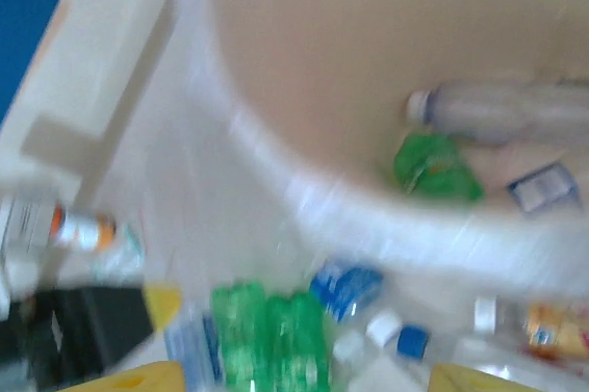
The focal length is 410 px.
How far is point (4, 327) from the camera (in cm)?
24.5
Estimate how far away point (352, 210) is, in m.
0.141
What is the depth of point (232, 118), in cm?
16.4
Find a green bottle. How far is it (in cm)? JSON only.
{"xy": [434, 166], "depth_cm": 36.0}
